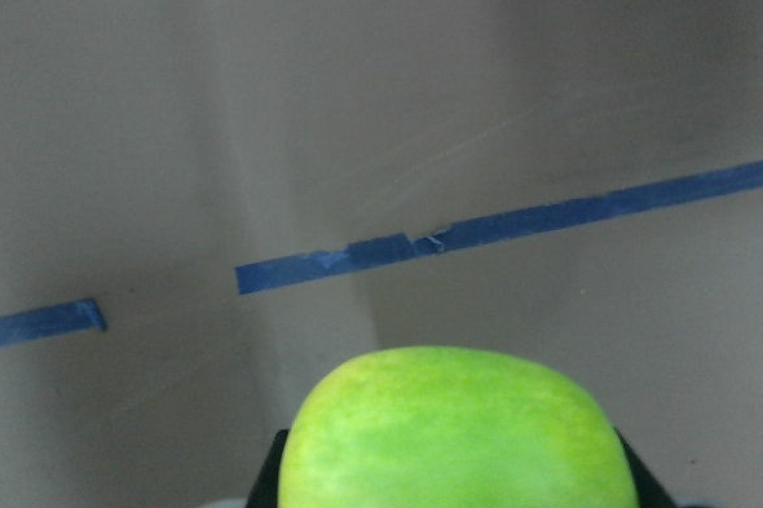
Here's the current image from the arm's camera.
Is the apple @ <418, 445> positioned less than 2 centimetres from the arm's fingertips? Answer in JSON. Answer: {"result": false}
